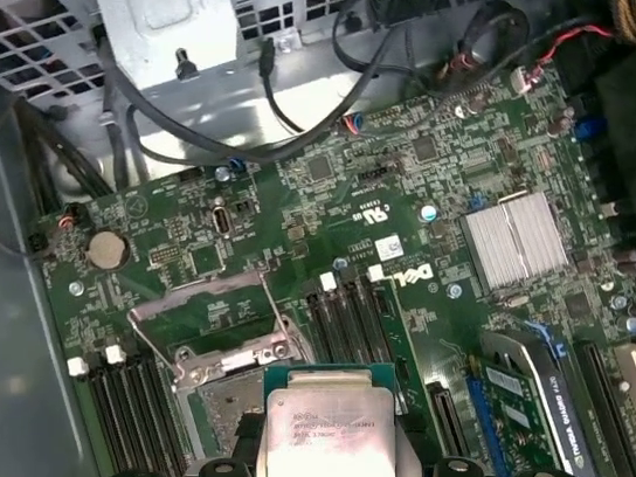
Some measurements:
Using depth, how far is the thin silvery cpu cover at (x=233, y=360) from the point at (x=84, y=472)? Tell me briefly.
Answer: Approximately 9.6 cm.
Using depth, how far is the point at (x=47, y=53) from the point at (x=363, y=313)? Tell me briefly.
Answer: Approximately 20.2 cm.
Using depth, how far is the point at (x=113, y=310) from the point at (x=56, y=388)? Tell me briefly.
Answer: Approximately 4.8 cm.
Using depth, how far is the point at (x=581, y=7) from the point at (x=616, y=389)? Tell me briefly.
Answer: Approximately 20.3 cm.
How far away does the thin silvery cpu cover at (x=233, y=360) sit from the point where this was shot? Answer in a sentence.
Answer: The thin silvery cpu cover at (x=233, y=360) sits about 23.8 cm away.
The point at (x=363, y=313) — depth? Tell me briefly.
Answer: Approximately 24.4 cm.
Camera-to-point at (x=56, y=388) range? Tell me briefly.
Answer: 23.3 cm or so.
